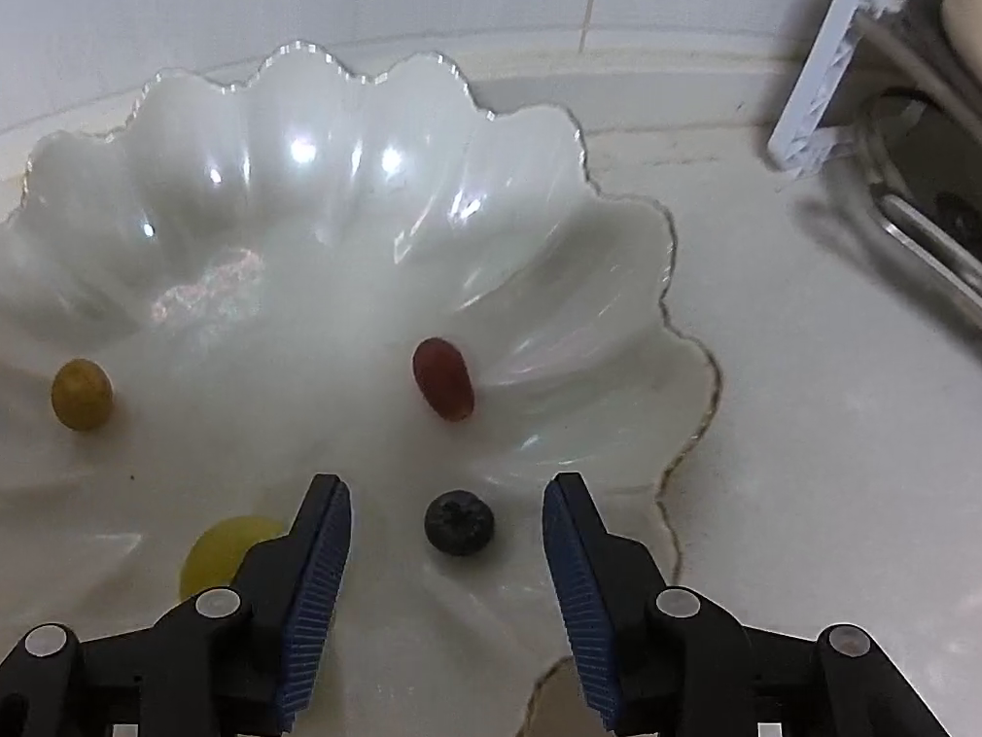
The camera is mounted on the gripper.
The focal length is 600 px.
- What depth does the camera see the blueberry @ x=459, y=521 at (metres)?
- 0.189 m
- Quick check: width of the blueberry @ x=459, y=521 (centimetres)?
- 2.4 cm
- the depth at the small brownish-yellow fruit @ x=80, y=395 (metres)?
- 0.198 m
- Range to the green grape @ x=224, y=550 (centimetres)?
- 15.1 cm
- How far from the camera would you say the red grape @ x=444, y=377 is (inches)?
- 8.6 in
